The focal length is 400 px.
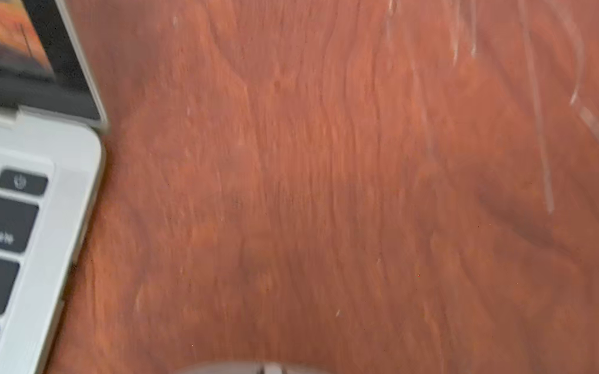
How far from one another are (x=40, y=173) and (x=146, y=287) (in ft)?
0.167

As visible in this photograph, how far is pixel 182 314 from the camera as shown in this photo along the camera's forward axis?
0.124 meters

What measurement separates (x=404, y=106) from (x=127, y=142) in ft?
0.336

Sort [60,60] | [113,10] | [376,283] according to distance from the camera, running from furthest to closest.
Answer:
[113,10] → [376,283] → [60,60]

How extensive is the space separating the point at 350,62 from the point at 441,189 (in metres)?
0.056

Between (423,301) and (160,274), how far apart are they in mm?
88

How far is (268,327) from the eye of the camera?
12.5cm

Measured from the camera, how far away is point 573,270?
0.141m

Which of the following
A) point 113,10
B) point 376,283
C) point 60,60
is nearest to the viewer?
point 60,60

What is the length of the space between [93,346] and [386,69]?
138 mm

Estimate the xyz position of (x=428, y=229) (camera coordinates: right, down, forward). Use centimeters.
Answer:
(4.4, 1.4, 14.1)

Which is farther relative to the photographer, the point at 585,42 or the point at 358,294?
the point at 585,42

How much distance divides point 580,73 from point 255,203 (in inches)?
5.29

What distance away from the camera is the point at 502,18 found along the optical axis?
170mm

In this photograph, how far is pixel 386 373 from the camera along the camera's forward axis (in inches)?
4.93

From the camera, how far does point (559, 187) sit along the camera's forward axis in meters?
0.150

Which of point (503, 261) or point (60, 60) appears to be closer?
point (60, 60)

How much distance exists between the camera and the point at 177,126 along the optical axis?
143 mm

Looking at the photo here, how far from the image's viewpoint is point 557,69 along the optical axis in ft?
0.541

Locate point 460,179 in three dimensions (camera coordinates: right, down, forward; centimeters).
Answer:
(5.7, -0.2, 14.7)

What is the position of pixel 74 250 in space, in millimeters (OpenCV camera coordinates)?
(-73, 19, 121)

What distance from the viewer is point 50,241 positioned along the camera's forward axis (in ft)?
0.398

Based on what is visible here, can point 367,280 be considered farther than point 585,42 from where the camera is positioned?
No
